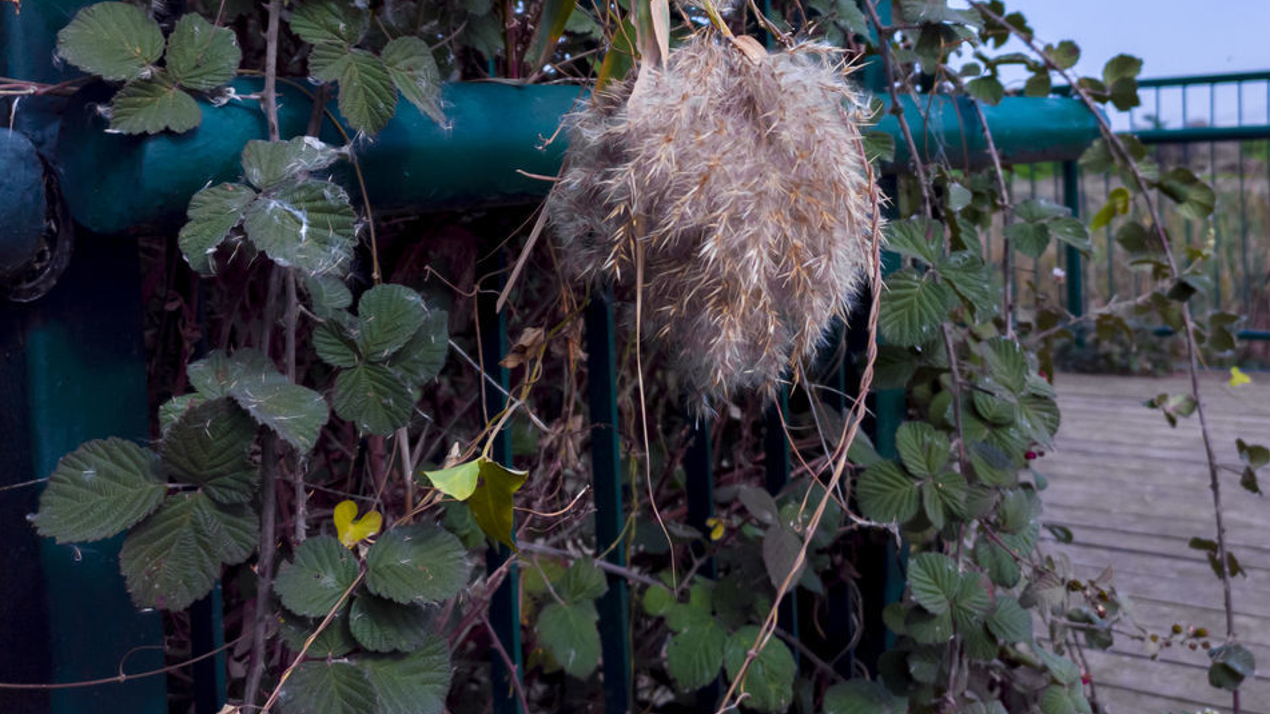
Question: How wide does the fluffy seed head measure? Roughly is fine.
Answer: 8 inches

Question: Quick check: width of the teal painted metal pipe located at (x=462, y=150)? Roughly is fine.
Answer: 3 inches

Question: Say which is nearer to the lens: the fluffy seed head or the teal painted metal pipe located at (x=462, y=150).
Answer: The fluffy seed head

